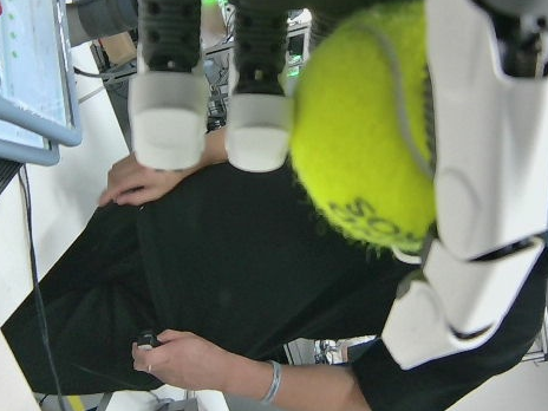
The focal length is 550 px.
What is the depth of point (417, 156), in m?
0.10
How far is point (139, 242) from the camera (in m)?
0.90
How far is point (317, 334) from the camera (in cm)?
90.3
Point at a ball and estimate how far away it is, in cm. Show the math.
Pixel: (361, 138)
Edge pixels: (359, 12), (364, 241)
Span in the image = √((364 - 359)² + (241 - 12)²) = 229 px
True span ≈ 5.0 cm
Depth = focal length × true span / span in the image = 550 × 5.0 / 229 = 12.0 cm
